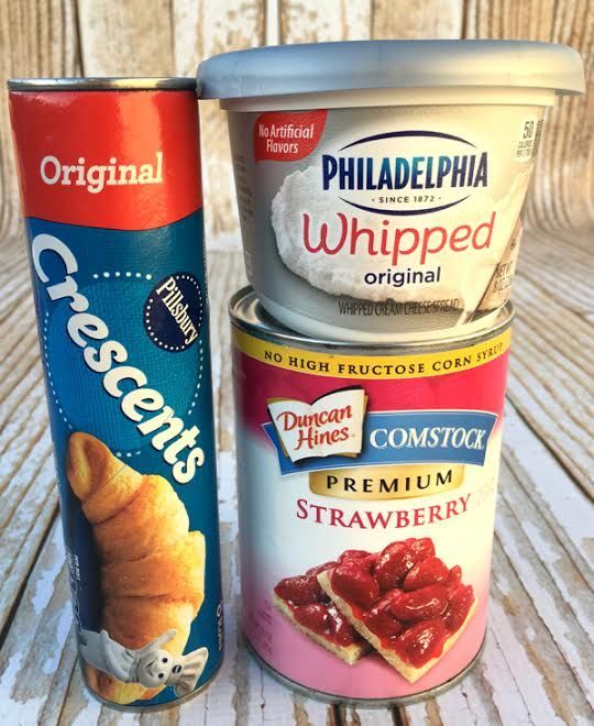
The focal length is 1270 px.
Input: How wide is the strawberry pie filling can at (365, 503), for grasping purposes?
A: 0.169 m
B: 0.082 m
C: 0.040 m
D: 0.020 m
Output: B
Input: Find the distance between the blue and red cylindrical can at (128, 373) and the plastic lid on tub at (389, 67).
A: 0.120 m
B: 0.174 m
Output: A
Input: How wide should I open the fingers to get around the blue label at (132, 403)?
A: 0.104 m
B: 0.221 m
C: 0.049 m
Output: C
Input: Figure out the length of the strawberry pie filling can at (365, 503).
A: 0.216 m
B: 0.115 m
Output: B
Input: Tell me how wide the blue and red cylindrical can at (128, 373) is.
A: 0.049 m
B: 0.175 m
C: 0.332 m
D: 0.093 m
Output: A
